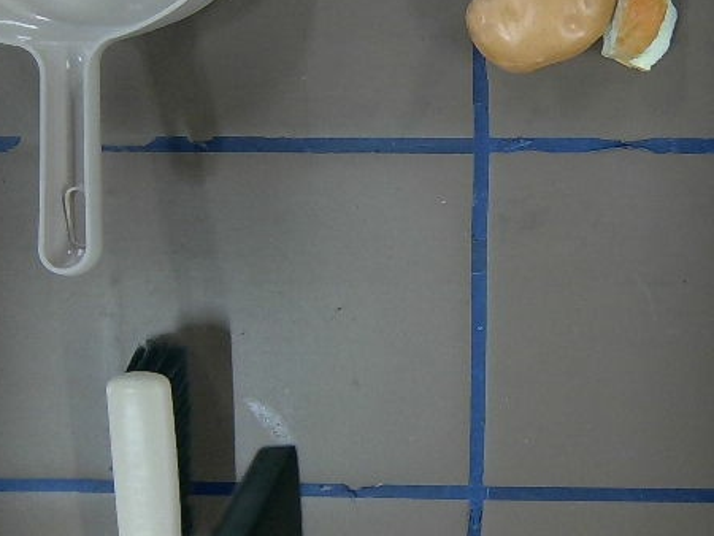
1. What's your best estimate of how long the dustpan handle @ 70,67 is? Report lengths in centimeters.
Approximately 12.7 centimeters.
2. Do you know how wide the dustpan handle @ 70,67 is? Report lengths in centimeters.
3.0 centimeters or so.
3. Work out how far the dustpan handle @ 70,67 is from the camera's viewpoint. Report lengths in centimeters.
40.9 centimeters or so.
